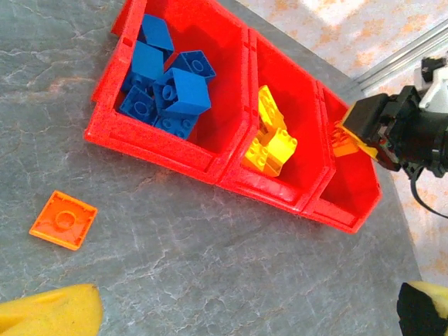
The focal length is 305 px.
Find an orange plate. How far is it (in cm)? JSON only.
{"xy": [64, 220], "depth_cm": 21.2}
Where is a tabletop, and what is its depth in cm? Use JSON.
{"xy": [232, 263], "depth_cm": 30.8}
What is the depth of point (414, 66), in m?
0.718
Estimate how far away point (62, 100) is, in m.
0.250
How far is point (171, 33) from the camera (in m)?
0.330
